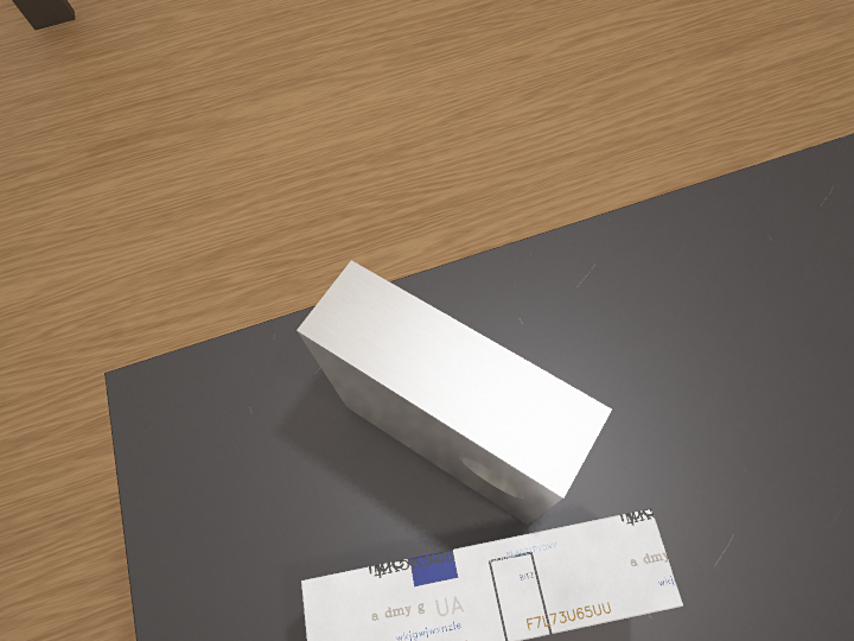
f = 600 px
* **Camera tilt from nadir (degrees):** 23 degrees
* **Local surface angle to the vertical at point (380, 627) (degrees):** 90 degrees
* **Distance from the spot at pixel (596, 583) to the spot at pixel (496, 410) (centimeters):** 12.7 centimetres
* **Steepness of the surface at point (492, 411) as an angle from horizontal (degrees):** 0 degrees
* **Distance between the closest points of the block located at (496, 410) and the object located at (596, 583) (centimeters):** 1.2 centimetres
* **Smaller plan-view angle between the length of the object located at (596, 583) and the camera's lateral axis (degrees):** 11 degrees
